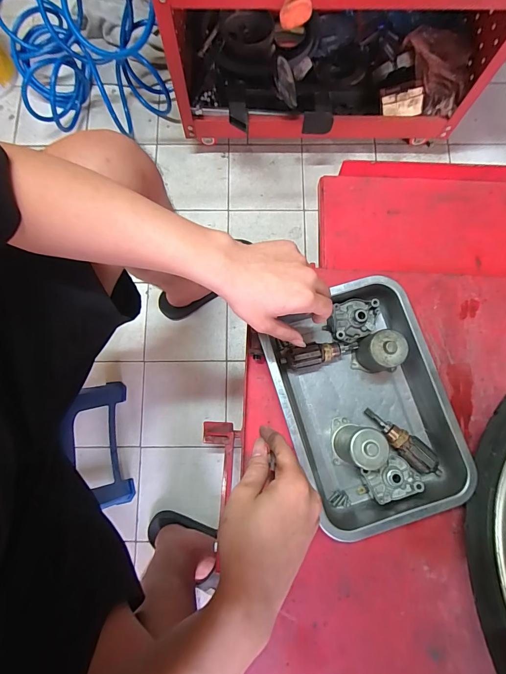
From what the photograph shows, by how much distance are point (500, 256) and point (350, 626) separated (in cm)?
57.6

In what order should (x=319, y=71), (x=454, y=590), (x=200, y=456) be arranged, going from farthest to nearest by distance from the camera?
(x=319, y=71), (x=200, y=456), (x=454, y=590)

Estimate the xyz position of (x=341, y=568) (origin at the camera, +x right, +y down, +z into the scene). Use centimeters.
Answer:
(11.5, 30.2, 44.8)

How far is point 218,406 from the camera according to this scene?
802 millimetres

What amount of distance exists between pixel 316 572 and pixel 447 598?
168 millimetres

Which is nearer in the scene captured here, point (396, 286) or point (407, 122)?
point (396, 286)

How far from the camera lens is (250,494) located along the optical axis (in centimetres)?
28.7

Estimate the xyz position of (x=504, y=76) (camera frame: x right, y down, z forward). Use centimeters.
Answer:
(70.7, -73.3, 96.6)

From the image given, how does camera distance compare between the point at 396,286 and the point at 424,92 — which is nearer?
the point at 396,286

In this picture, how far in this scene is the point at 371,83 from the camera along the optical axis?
2.678 ft

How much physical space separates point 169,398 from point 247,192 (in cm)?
56.6

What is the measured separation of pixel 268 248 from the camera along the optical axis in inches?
13.86

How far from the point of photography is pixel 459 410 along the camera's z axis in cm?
48.6

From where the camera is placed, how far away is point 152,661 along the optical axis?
9.89 inches

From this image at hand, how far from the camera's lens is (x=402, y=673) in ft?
1.396

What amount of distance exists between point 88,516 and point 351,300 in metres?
0.452

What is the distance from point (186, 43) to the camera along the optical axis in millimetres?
852

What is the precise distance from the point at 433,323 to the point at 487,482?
218 mm

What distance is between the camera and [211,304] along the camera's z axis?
843 mm

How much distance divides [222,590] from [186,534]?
0.502 meters

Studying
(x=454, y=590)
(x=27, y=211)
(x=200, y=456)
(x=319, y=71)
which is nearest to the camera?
(x=27, y=211)

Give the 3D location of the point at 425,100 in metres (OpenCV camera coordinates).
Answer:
(0.408, -0.559, 0.811)

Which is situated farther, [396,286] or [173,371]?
[173,371]
